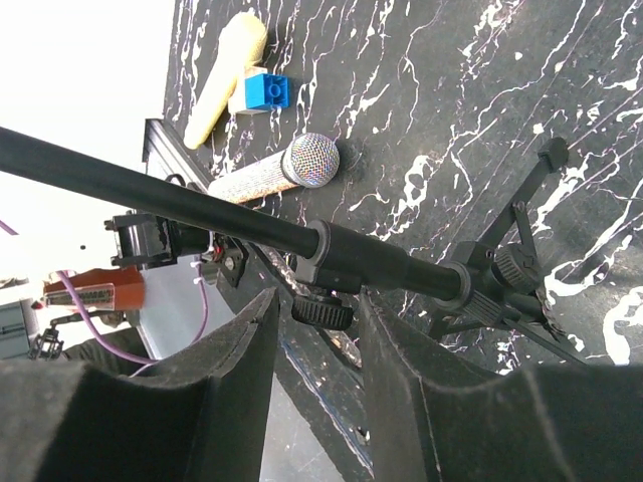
Suppose the round knob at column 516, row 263 stays put and the microphone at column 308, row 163 is blown away from it. Would the microphone drift to the right in the photo? -> no
In the camera image, which one lacks the other on its left side: the microphone or the round knob? -> the microphone
If you pan a magnifier upward starting at the photo's bottom edge, which of the microphone or the round knob does it pass over first? -> the round knob
If the photo is rotated 90 degrees clockwise, which ends up farther right: the microphone or the round knob? -> the microphone
